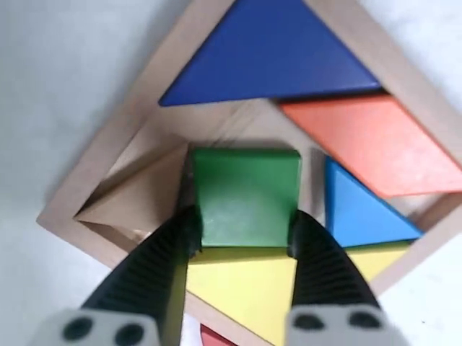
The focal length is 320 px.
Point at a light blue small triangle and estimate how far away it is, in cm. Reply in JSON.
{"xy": [357, 213], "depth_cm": 14.0}
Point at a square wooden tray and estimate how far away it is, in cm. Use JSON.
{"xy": [108, 137], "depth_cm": 12.1}
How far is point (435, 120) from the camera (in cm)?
11.7
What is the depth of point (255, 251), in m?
0.149
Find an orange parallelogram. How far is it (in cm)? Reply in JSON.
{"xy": [368, 140], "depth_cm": 12.2}
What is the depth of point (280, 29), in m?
0.102
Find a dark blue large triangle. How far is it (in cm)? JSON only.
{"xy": [271, 53], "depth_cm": 10.6}
